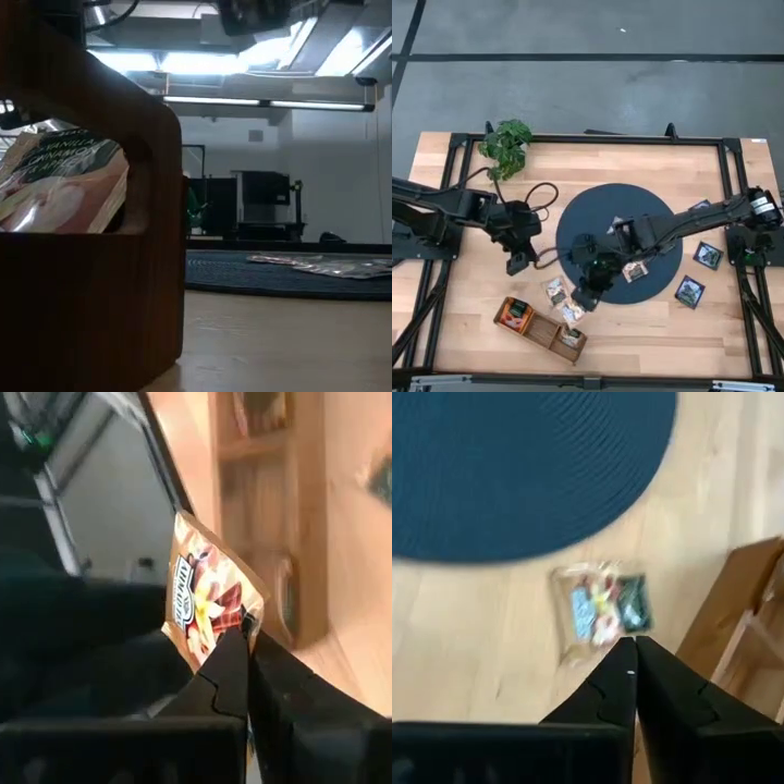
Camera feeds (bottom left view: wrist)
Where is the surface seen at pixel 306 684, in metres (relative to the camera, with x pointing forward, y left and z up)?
(0.070, -0.022, -0.019)

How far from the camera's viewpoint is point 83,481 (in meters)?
2.00

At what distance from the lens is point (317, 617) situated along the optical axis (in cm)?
27.7

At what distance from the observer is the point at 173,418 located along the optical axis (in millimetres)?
386

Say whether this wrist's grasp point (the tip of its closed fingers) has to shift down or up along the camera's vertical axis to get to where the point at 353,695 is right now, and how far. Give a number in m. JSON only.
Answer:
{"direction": "down", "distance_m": 0.069}

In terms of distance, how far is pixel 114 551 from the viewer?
1869 mm

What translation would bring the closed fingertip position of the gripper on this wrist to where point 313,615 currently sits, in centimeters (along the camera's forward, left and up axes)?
(16.2, -7.6, -0.3)

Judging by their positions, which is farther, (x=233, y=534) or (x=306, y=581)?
(x=233, y=534)

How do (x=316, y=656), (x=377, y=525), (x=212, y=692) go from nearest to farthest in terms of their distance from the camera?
(x=212, y=692), (x=377, y=525), (x=316, y=656)

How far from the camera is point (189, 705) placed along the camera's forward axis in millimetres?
62

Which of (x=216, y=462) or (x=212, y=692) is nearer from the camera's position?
(x=212, y=692)

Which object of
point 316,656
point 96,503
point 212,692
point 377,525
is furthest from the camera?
point 96,503

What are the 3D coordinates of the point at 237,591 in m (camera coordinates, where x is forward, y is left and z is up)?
(0.108, -0.013, -0.001)

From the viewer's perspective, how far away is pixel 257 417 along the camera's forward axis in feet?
0.83

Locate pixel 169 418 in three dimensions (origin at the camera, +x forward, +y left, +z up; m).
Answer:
(0.391, 0.029, 0.187)

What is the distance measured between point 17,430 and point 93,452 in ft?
4.81

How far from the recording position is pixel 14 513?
213.0 cm

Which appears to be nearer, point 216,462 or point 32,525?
point 216,462

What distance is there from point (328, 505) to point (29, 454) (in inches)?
19.32

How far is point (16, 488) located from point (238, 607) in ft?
7.98

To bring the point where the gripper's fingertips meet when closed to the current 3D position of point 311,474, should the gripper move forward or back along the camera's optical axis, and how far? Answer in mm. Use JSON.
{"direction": "forward", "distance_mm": 150}

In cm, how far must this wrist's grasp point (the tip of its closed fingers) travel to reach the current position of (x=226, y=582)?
2.2

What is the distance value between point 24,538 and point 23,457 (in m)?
1.71

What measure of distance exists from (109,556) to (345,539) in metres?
1.74

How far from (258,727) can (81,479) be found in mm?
2144

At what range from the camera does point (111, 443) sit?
5.843 feet

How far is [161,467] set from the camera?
403mm
